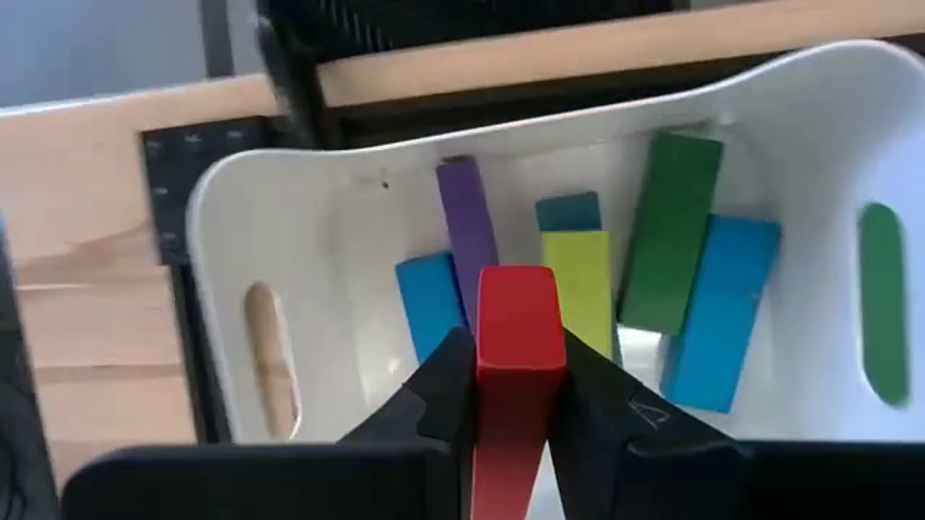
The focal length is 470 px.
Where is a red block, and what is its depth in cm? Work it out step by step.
Pixel: (522, 337)
Opposite edges: (479, 392), (556, 394)
Apparent size = √((556 − 479)² + (394 − 392)²) = 77 px
True size ≈ 1.3 cm
Depth = focal length × true size / apparent size = 470 × 1.3 / 77 = 7.9 cm
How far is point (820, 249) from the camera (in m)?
0.184
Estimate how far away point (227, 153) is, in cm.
20.6
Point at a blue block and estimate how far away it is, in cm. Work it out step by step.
Pixel: (708, 347)
Opposite edges: (692, 405), (746, 219)
Apparent size = √((746 − 692)² + (405 − 219)²) = 194 px
True size ≈ 7.6 cm
Depth = focal length × true size / apparent size = 470 × 7.6 / 194 = 18.4 cm
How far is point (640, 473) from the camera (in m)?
0.053
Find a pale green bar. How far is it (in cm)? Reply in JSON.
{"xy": [575, 250], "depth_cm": 18.0}
